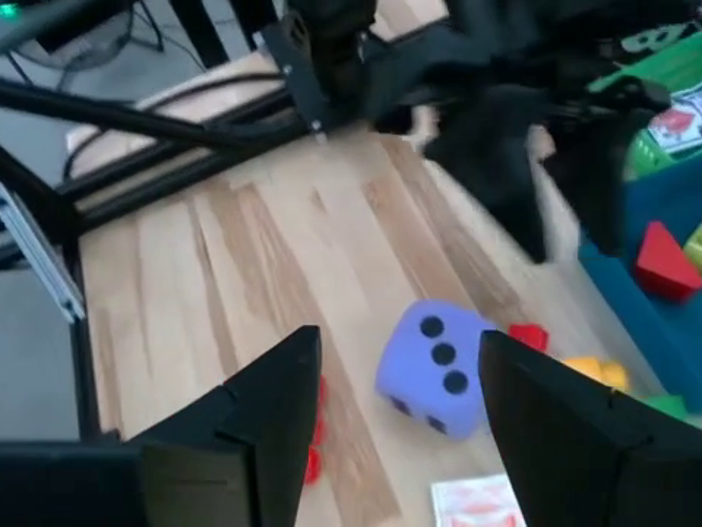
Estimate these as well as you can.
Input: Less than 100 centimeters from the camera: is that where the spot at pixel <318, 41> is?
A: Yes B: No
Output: A
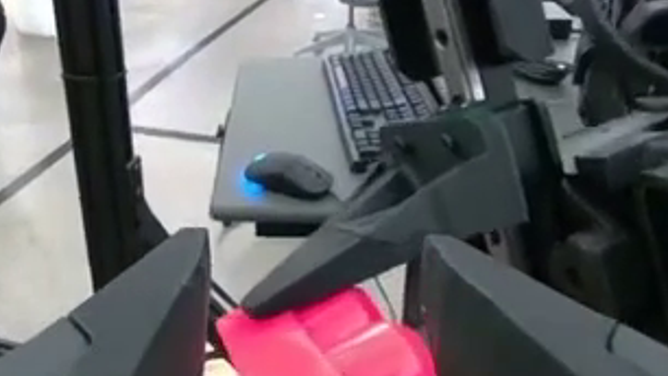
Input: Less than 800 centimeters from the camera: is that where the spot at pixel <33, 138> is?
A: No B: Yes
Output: B
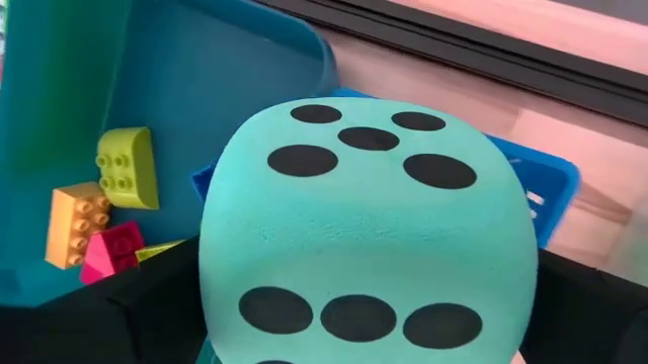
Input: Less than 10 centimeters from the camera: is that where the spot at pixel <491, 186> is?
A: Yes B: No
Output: A
